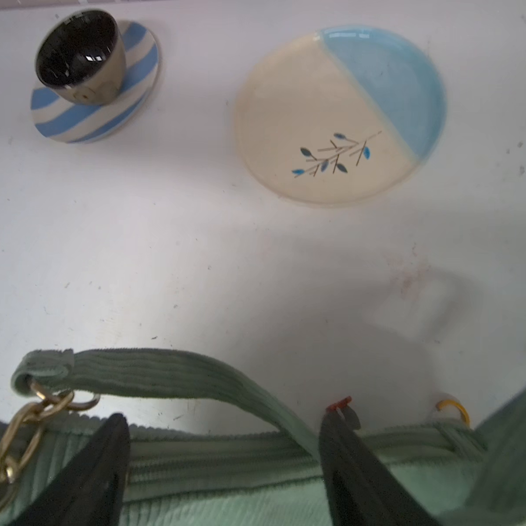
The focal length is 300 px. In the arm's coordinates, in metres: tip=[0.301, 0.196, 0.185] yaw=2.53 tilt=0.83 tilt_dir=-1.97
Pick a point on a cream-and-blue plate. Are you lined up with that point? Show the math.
Cream-and-blue plate: at (340, 112)
Going straight down, the gripper lands at: (269, 392)
Error right in the picture ~ 0.086 m
Error up in the picture ~ 0.255 m
Picture right, in the arm's axes = (cos(yaw), sin(yaw)) = (cos(2.53), sin(2.53)) = (-0.819, 0.574)
Picture up, in the arm's axes = (-sin(yaw), cos(yaw)) = (-0.574, -0.819)
Move = error right * picture right + error up * picture up = 0.086 * (-0.819, 0.574) + 0.255 * (-0.574, -0.819) = (-0.217, -0.159) m
New position = tip + move = (0.301, 0.196) + (-0.217, -0.159) = (0.084, 0.037) m
Length of the move = sqrt((-0.217)**2 + (-0.159)**2) = 0.269 m
Lined up (within 0.02 m)? 0.269 >= 0.02, so no
